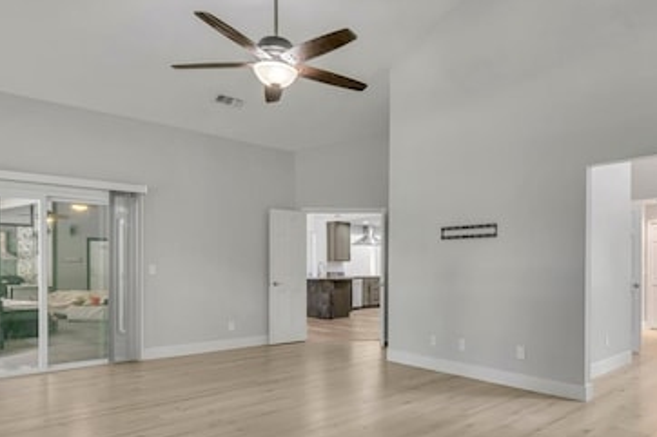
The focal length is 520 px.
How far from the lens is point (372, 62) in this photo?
6490 mm

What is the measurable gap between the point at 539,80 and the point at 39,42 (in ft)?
16.1

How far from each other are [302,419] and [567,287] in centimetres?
268

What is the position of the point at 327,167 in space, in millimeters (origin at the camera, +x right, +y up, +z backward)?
(40, 805, -8737)

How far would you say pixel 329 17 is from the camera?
551 centimetres

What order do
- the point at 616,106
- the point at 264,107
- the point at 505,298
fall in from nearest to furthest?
the point at 616,106 < the point at 505,298 < the point at 264,107

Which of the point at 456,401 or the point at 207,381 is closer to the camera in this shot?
the point at 456,401

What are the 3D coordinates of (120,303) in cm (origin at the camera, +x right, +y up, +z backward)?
(-269, -117, -729)

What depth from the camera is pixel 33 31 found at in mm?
5570

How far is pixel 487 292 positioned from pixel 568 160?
160cm

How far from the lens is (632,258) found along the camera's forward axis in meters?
6.67

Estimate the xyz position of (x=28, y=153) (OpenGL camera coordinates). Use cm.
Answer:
(-337, 70, -665)

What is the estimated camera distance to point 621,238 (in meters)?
6.13

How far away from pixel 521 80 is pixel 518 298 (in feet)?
7.18

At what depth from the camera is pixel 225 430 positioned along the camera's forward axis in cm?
404

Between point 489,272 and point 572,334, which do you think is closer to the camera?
point 572,334

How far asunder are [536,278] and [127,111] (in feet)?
18.0

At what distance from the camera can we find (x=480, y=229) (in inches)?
213

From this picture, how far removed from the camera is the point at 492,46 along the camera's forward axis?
212 inches

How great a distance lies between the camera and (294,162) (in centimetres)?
910

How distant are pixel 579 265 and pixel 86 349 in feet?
20.1

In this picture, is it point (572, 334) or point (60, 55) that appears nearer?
point (572, 334)

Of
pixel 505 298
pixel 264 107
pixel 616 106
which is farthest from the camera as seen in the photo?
pixel 264 107
